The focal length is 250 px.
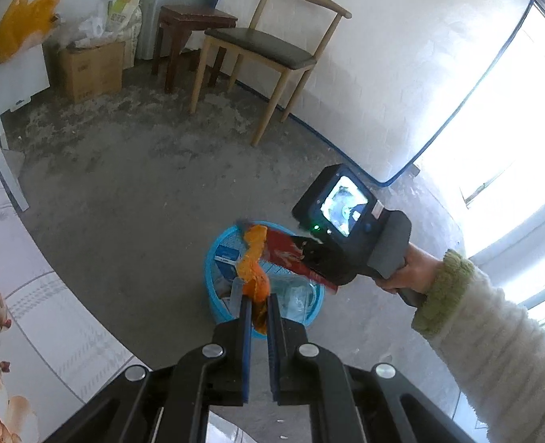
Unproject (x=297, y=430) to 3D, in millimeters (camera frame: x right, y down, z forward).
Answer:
(81, 567, 496)

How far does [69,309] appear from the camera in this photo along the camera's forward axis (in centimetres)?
12.8

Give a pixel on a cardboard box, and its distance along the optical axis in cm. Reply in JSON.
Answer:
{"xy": [93, 71], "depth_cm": 75.9}

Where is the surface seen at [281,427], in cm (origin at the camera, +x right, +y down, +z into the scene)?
(3.5, 54.3, 48.8)

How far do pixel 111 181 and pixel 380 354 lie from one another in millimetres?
1097

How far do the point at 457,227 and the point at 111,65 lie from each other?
250.7cm

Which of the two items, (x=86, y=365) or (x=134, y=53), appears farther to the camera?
(x=134, y=53)

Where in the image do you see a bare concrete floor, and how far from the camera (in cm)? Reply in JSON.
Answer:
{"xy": [127, 183], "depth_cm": 70.0}

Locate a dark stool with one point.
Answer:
[191,27]

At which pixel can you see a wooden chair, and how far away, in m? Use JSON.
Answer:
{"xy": [267, 51], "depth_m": 0.734}

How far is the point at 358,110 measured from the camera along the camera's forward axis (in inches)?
43.46

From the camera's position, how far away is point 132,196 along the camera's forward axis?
0.685 meters

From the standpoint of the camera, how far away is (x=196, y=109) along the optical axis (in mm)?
1044

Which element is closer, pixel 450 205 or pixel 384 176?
pixel 384 176

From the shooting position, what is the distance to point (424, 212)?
1.401 meters

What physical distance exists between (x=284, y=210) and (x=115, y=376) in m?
0.806

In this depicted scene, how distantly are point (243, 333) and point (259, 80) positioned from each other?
4.694ft

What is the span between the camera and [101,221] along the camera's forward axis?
597mm

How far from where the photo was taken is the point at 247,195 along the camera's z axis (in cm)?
86.4

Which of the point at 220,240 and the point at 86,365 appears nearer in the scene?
the point at 86,365

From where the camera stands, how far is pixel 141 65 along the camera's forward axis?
1152 mm
